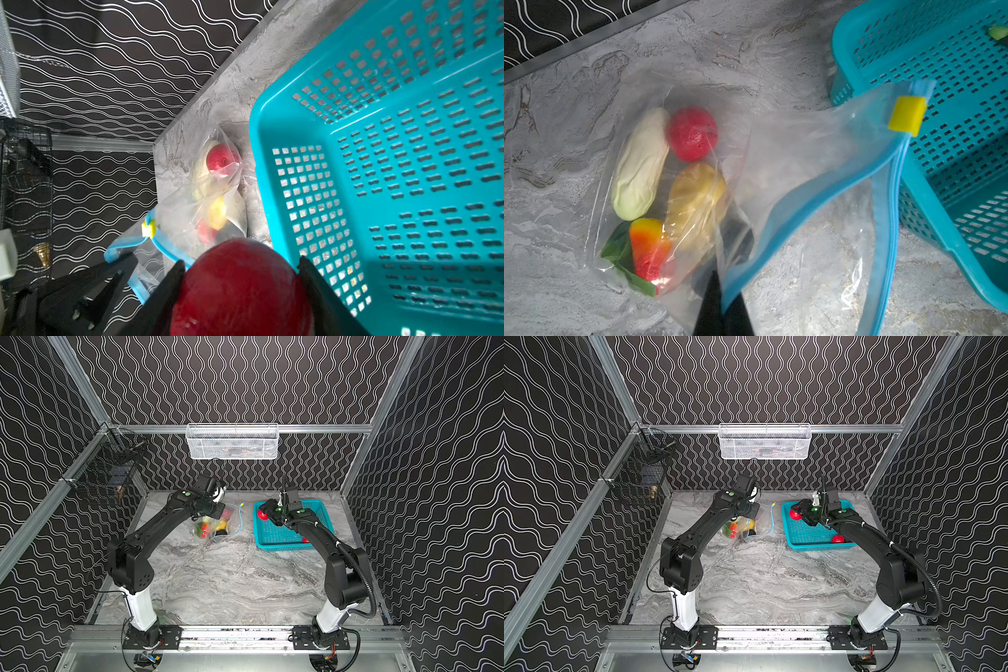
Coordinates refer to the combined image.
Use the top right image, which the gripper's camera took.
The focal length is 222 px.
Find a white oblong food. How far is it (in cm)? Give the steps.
Position in the image: (640, 165)
Edges: (621, 157), (662, 169)
Apparent size = √((662 − 621)² + (169 − 157)²) = 43 px
Actual size ≈ 4.7 cm
Distance = focal length × actual size ÷ apparent size = 222 × 4.7 ÷ 43 = 24.3 cm
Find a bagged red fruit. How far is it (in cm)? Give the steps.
Position in the image: (691, 132)
Edges: (668, 141), (716, 124)
Apparent size = √((716 − 668)² + (141 − 124)²) = 51 px
Actual size ≈ 5.9 cm
Distance = focal length × actual size ÷ apparent size = 222 × 5.9 ÷ 51 = 25.7 cm
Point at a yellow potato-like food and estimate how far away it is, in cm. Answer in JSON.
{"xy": [695, 196], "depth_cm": 24.7}
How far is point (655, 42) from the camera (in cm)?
31.8
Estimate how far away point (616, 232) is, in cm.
26.2
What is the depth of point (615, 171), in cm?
25.0
